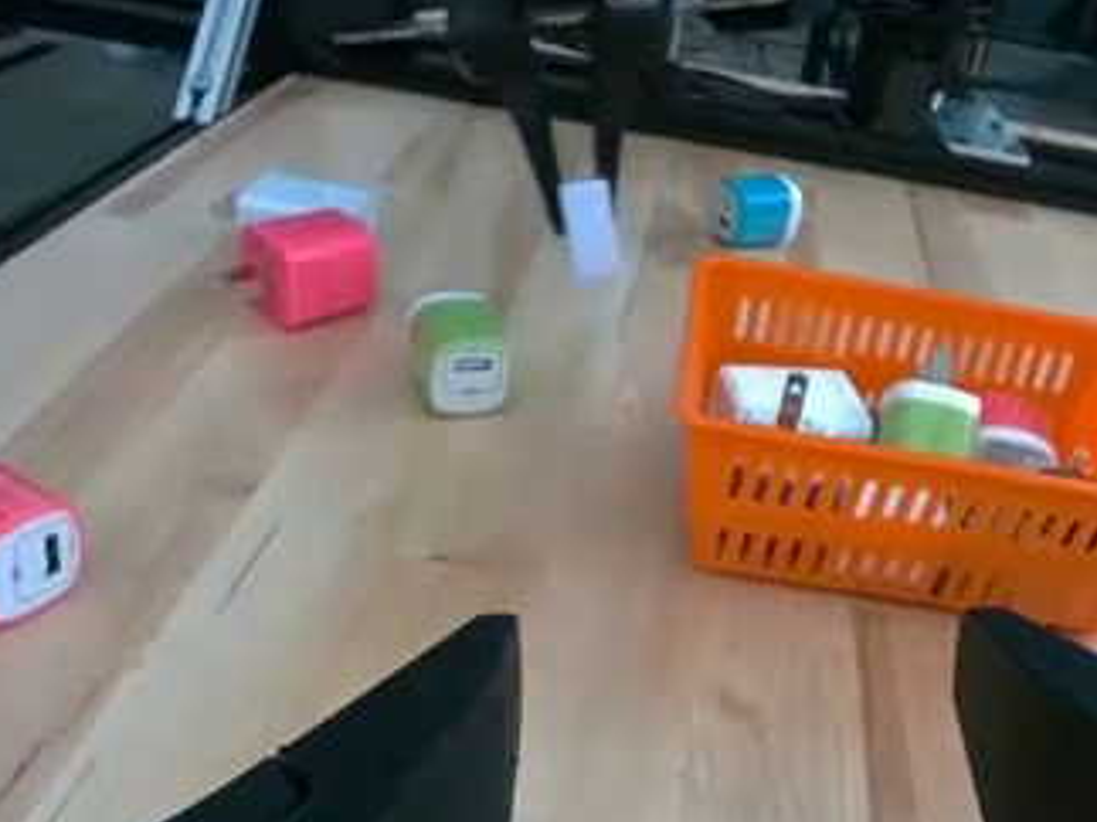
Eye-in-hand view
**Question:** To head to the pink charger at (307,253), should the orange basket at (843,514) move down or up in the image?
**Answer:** Up.

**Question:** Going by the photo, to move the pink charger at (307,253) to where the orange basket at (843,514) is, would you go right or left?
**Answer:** Right.

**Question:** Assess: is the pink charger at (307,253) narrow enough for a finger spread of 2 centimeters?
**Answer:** Nope.

